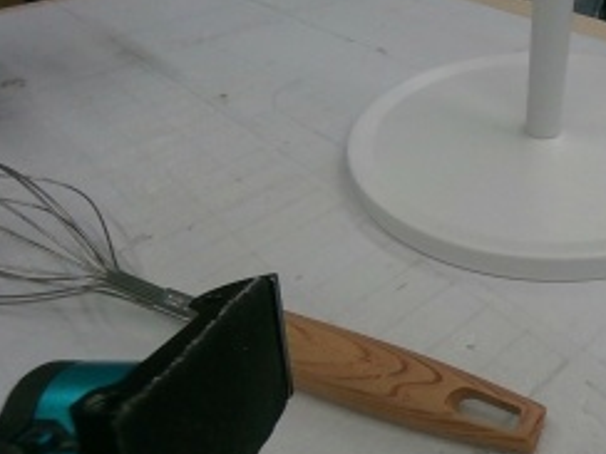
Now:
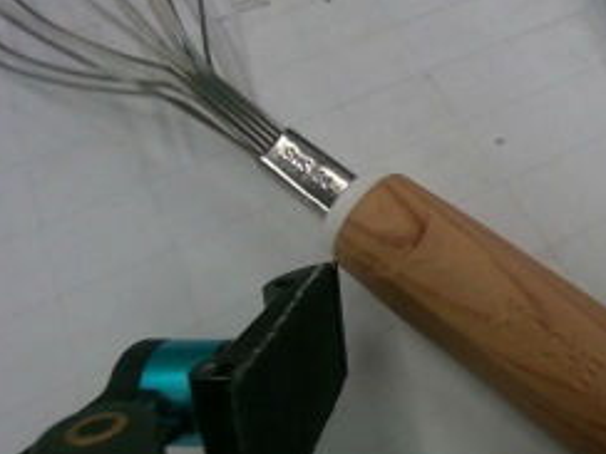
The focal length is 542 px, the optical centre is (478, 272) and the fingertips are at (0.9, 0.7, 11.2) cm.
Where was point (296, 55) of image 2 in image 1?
[172, 259]
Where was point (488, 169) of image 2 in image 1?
[292, 292]
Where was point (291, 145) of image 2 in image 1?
[172, 301]
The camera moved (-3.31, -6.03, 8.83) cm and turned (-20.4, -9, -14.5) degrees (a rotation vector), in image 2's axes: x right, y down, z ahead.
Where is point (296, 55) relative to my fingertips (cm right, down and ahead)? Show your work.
Same point in image 1: (172, 259)
Lens distortion: small
Without the rotation = (172, 259) rotated by (20.4, 9, 14.5) degrees = (290, -5)
Parallax in y = -5 - 55 = -60 px
Pixels from centre = -5 - 272 = -277 px
Depth = (focal length · move down - pixels from centre · move ahead) / parallax = (542 · (-6.03) - (-277) · 8.83) / (-60) = (-3268.26 - (-2445.91)) / (-60) = -822.35 / (-60) = 13.7 cm
Right of the camera = (x - centre x) · depth / focal length = (296 - 478) · 13.7 / 542 = -4.6 cm
Down from the camera = (y - centre y) · depth / focal length = (55 - 272) · 13.7 / 542 = -5.5 cm
Offset = (right, down, depth) - fingertips = (-4.6, -5.5, 13.7) - (0.9, 0.7, 11.2) = (-5.5, -6.2, 2.5) cm
Would closing now pinch that exact spot? no
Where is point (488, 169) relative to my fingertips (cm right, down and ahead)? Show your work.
Same point in image 1: (292, 292)
Lens distortion: small
Without the rotation = (292, 292) rotated by (20.4, 9, 14.5) degrees = (400, 59)
Parallax in y = 59 - 169 = -110 px
Pixels from centre = 59 - 272 = -213 px
Depth = (focal length · move down - pixels from centre · move ahead) / parallax = (542 · (-6.03) - (-213) · 8.83) / (-110) = (-3268.26 - (-1880.79)) / (-110) = -1387.47 / (-110) = 12.6 cm
Right of the camera = (x - centre x) · depth / focal length = (488 - 478) · 12.6 / 542 = 0.2 cm
Down from the camera = (y - centre y) · depth / focal length = (169 - 272) · 12.6 / 542 = -2.4 cm
Offset = (right, down, depth) - fingertips = (0.2, -2.4, 12.6) - (0.9, 0.7, 11.2) = (-0.7, -3.1, 1.4) cm
Would closing now pinch that exact spot? no
